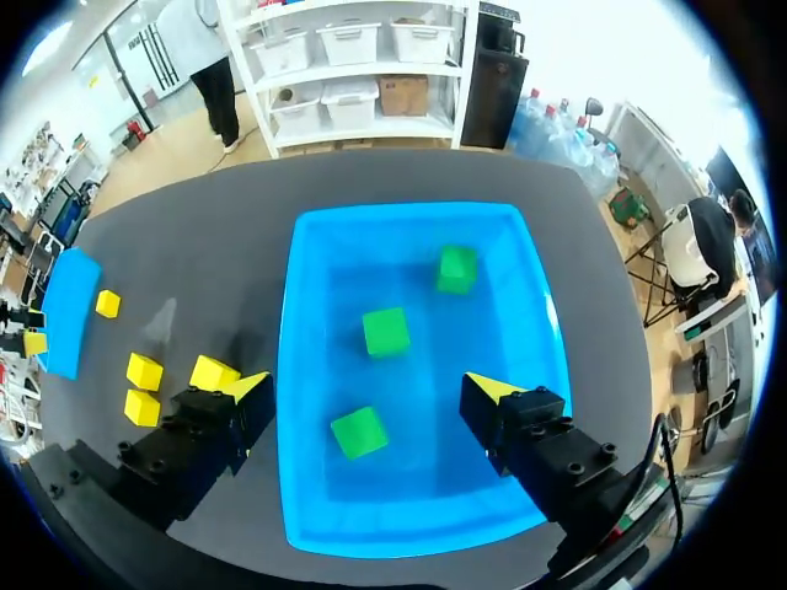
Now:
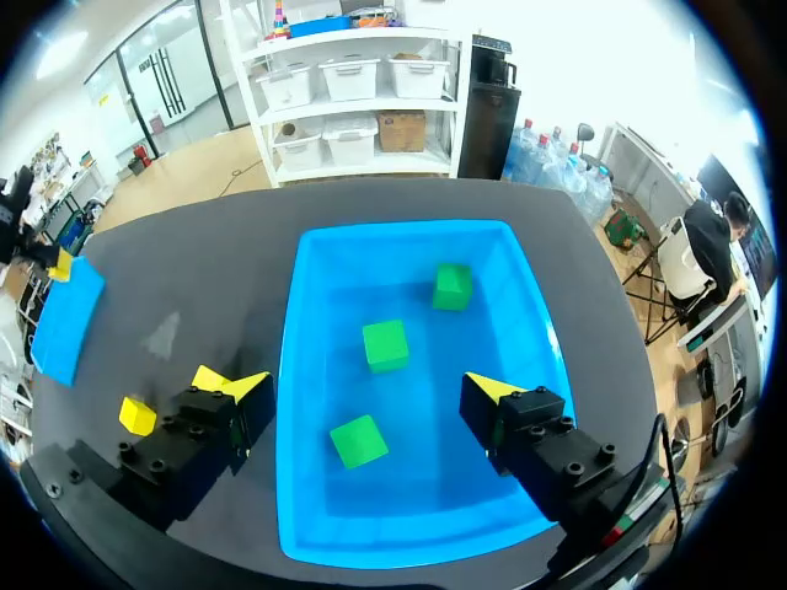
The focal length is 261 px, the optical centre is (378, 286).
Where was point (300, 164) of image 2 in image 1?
[298, 128]
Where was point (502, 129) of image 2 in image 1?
[508, 98]
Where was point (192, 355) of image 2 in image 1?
[190, 339]
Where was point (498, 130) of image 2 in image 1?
[504, 99]
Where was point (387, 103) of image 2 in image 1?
[389, 67]
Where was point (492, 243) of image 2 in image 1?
[499, 228]
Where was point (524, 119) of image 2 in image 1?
[531, 89]
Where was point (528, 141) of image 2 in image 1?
[534, 111]
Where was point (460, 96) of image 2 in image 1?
[465, 62]
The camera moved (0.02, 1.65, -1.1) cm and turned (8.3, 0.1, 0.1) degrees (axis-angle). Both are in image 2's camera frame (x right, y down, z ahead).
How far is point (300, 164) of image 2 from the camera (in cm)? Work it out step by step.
Same point in image 1: (298, 128)
Lens distortion: too large to triangulate
Depth ≈ 136.6 cm
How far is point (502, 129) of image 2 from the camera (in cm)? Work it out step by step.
Same point in image 1: (508, 98)
Lens distortion: too large to triangulate
Depth ≈ 118.6 cm
